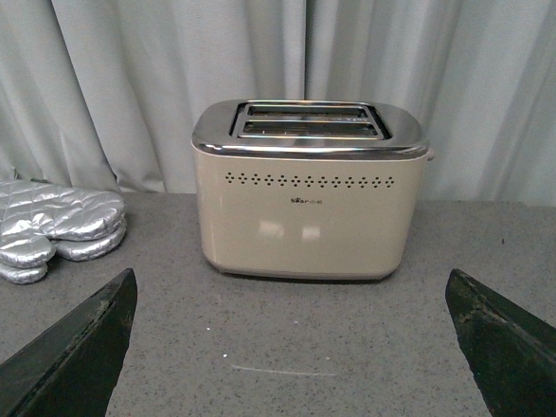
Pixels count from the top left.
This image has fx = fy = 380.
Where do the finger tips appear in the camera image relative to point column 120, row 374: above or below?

Above

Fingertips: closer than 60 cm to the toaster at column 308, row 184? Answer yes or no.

Yes

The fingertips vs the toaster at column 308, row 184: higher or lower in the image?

Lower

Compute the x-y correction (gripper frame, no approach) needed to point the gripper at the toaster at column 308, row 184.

4.7 cm right, 11.4 cm down

